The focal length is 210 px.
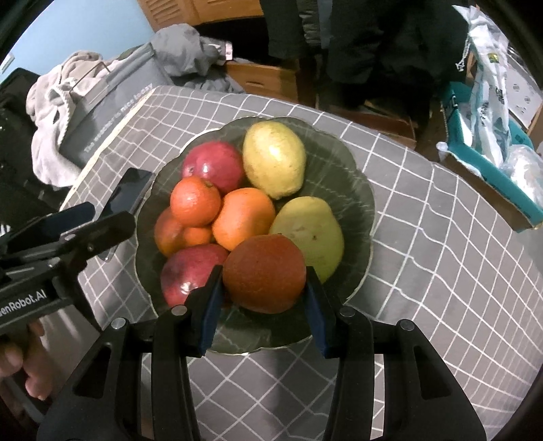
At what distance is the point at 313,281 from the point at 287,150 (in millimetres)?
128

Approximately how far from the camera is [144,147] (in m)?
0.33

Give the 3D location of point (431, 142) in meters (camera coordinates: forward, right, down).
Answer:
(0.353, 0.402, -0.185)

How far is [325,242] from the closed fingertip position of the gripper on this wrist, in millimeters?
52

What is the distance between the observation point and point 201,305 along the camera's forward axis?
8.0 cm

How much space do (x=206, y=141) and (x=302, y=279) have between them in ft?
0.66

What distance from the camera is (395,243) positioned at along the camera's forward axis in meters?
0.17

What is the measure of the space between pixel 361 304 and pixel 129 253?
29.0 cm

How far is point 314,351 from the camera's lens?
0.15 metres

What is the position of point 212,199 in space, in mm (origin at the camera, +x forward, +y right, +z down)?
(170, -41, -17)

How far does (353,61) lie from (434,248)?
384mm

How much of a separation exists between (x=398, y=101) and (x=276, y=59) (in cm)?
47.7

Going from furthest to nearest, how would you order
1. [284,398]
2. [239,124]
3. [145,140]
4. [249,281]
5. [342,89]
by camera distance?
[342,89], [145,140], [239,124], [284,398], [249,281]

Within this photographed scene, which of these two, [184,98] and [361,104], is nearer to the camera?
[184,98]

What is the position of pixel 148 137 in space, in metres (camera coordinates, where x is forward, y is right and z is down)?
(0.336, -0.218, -0.156)

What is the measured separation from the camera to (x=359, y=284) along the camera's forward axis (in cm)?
13.2

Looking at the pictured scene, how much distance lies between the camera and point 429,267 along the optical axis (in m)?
0.15

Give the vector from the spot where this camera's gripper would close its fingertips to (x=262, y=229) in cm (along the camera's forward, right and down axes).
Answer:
(5.2, -0.1, -2.8)

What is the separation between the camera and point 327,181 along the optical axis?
0.21 metres

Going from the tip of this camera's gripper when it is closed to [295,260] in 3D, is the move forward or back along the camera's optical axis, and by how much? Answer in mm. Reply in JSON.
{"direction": "back", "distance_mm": 27}

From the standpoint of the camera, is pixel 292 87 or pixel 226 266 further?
pixel 292 87

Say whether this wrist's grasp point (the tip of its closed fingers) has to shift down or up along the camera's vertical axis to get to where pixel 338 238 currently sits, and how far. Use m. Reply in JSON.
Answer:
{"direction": "up", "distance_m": 0.022}

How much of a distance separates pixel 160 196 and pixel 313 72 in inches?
26.83

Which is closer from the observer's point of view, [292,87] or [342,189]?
[342,189]

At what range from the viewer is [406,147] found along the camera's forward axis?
20.5cm

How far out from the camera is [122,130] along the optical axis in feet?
1.18

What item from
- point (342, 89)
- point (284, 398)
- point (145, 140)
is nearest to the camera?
point (284, 398)
